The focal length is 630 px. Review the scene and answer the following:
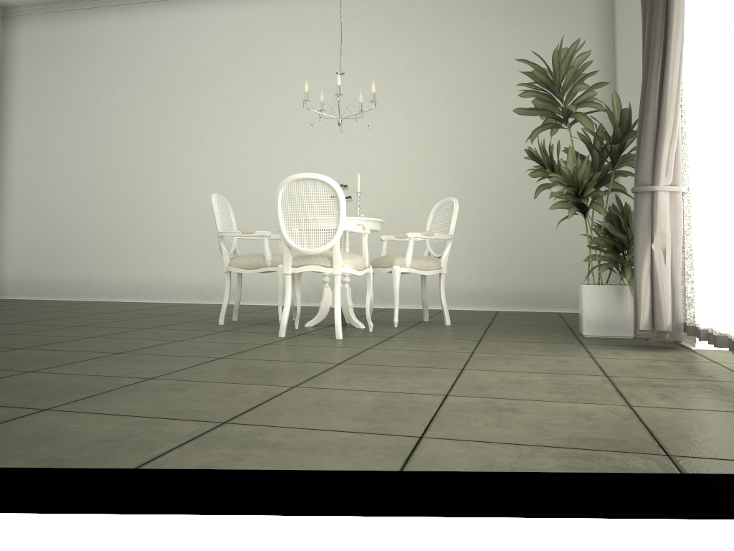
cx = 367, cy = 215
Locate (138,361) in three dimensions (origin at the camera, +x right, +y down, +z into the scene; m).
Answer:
(-1.09, 0.70, 3.02)

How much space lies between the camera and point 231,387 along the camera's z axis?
241 centimetres

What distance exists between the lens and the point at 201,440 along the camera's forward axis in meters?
1.66

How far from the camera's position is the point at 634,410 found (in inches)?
81.6

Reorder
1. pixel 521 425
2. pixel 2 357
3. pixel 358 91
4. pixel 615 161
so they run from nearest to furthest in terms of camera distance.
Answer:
pixel 521 425, pixel 2 357, pixel 615 161, pixel 358 91

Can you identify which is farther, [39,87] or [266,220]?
[39,87]

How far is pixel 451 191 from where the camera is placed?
23.4 feet

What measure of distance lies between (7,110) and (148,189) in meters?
2.50

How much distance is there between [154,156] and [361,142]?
108 inches

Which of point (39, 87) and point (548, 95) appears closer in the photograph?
point (548, 95)

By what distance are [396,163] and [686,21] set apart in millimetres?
4069

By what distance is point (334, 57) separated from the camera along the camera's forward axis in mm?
7610

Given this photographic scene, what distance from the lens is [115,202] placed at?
26.8 feet

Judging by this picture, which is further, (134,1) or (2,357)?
(134,1)

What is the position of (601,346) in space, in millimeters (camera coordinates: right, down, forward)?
(1407, 782, 3794)

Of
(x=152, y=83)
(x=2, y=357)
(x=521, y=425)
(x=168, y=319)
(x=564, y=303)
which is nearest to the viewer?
(x=521, y=425)

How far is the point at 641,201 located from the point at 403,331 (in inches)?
73.2

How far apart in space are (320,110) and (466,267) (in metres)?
2.71

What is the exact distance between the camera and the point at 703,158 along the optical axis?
3.37 m

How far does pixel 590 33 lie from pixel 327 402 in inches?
237

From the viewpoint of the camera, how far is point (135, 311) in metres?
6.30

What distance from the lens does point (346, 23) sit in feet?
25.0

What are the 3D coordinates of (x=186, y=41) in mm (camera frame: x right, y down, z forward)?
(-2313, -2235, 8120)
